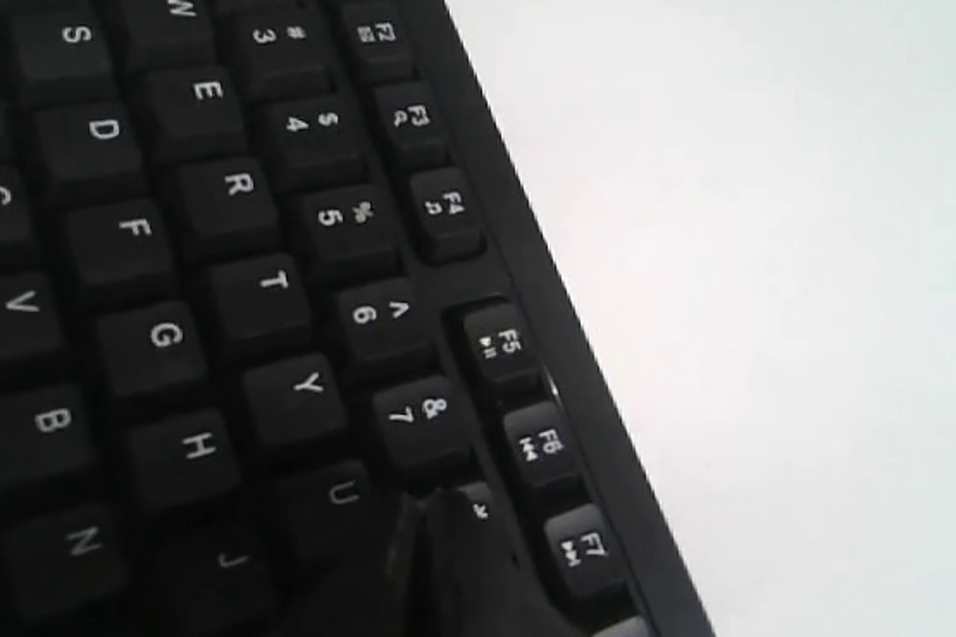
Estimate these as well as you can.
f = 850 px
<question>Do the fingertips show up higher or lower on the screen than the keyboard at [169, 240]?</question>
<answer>Lower.</answer>
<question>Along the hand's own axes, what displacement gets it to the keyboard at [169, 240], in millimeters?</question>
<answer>41 millimeters left, 43 millimeters up and 40 millimeters forward.</answer>
